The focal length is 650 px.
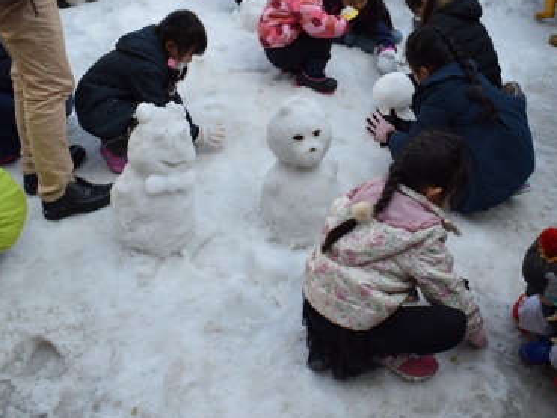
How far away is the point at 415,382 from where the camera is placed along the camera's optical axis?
8.91ft

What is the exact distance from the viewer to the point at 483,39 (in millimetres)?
4023

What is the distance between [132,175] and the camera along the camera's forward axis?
3169 millimetres

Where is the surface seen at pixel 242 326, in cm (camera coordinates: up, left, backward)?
(-52, 16, -297)

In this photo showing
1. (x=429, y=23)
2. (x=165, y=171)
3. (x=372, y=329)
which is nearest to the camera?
(x=372, y=329)

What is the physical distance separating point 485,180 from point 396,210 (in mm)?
1312

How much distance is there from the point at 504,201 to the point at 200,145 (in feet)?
6.20

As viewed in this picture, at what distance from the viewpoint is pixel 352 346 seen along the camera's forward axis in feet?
8.52

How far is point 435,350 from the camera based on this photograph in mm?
2591

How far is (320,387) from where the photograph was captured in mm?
2695

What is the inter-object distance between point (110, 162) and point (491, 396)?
2541 millimetres

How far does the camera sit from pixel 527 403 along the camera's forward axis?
2642 mm

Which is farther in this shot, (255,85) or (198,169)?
(255,85)

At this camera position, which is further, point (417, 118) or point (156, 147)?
point (417, 118)

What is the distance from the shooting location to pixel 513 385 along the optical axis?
107 inches

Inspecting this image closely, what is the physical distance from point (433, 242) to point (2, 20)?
223cm

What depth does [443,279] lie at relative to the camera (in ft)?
7.98

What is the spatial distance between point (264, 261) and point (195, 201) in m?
0.67

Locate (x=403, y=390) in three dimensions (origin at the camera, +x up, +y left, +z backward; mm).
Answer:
(-744, -517, -2696)

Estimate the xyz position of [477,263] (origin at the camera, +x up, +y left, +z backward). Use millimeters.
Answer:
(-281, -1023, -3296)

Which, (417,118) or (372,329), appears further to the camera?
(417,118)

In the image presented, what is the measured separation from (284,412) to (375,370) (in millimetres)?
430

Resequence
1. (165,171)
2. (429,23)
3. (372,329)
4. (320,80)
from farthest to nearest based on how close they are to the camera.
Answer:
1. (320,80)
2. (429,23)
3. (165,171)
4. (372,329)
